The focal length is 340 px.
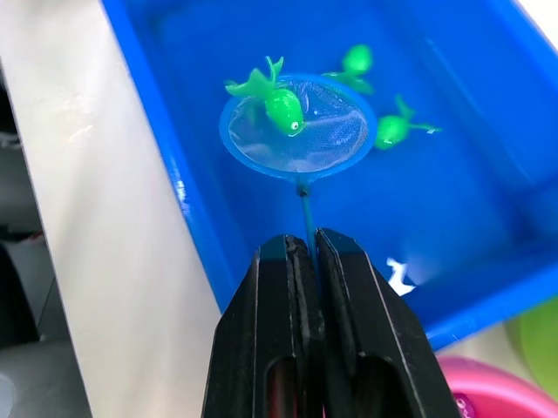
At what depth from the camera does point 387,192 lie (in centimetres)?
21.0

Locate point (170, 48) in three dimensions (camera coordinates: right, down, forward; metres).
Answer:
(-0.078, -0.114, 0.242)

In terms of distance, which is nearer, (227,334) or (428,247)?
(227,334)

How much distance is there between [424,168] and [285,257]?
6.57 inches

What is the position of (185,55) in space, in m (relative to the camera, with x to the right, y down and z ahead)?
(-0.067, -0.108, 0.240)

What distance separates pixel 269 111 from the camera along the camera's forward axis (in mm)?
161

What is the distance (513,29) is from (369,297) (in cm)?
18.4

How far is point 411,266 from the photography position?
0.202 meters

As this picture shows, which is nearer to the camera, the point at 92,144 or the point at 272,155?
the point at 272,155

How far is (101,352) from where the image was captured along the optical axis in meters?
0.215

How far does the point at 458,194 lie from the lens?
0.208m

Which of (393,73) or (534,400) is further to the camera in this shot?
(393,73)

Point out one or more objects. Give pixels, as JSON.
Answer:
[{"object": "net", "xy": [299, 131]}]

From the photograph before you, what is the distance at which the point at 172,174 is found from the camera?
159 mm

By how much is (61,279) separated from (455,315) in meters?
0.237

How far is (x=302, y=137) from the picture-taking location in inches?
6.30

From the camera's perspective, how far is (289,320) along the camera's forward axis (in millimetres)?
61

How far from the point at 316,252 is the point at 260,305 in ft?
0.085
